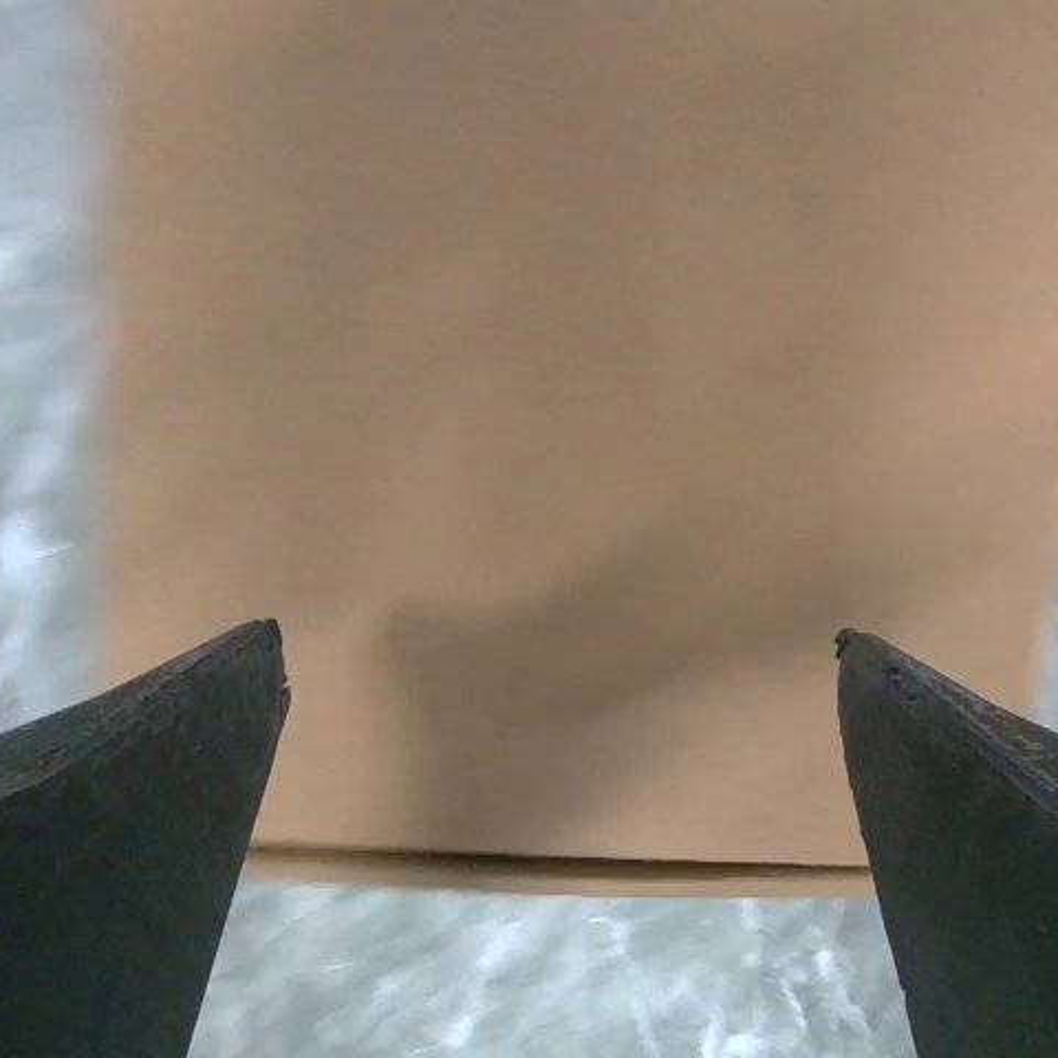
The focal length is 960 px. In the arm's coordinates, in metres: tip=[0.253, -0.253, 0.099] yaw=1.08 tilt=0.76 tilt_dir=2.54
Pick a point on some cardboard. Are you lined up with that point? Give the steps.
Cardboard: at (609, 281)
Where the gripper would land if lowered straight down: (548, 606)
Error right in the image ≈ 0.010 m
Error up in the image ≈ 0.060 m
Image right, in the arm's axes = (cos(yaw), sin(yaw)) = (cos(1.08), sin(1.08)) = (0.471, 0.882)
Image up, in the arm's axes = (-sin(yaw), cos(yaw)) = (-0.882, 0.471)
Move = error right × image right + error up × image up = 0.010 × (0.471, 0.882) + 0.060 × (-0.882, 0.471) = (-0.048, 0.037) m
Target = tip + move = (0.253, -0.253) + (-0.048, 0.037) = (0.205, -0.216) m
Length of the move = √((-0.048)² + 0.037²) = 0.061 m
Lined up (within 0.02 m)? 0.061 ≥ 0.02, so no
